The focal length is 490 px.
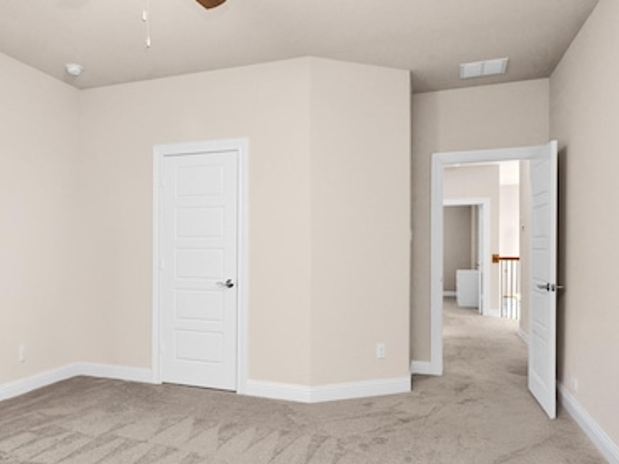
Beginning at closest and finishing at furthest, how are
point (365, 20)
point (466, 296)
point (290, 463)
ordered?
1. point (290, 463)
2. point (365, 20)
3. point (466, 296)

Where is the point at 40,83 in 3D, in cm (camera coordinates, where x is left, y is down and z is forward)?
(238, -131, 413)

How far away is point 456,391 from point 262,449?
215 cm

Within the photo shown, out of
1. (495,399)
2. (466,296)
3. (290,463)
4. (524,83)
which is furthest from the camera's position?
(466,296)

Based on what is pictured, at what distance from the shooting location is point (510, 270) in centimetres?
1070

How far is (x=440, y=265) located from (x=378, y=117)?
1594 millimetres

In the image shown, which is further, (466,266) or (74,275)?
(466,266)

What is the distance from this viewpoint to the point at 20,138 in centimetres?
389

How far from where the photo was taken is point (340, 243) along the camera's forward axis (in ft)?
13.8

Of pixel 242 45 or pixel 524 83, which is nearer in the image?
pixel 242 45

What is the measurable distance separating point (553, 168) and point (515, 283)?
8541 mm

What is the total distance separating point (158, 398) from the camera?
3862 mm

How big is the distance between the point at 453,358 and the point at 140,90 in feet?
14.4

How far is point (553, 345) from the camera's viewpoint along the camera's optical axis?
3868mm

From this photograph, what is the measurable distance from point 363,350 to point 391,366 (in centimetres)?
31

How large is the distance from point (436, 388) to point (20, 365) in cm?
362

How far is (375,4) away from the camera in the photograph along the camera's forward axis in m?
3.32

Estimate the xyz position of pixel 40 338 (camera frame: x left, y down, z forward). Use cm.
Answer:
(239, 95, 403)

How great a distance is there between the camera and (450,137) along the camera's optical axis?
521 centimetres

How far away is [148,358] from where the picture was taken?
4.35 m

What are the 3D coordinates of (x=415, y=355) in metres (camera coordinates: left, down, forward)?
(-1.01, 1.23, 5.05)

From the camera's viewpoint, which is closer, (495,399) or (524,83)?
(495,399)

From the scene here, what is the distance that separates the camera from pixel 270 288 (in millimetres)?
4125
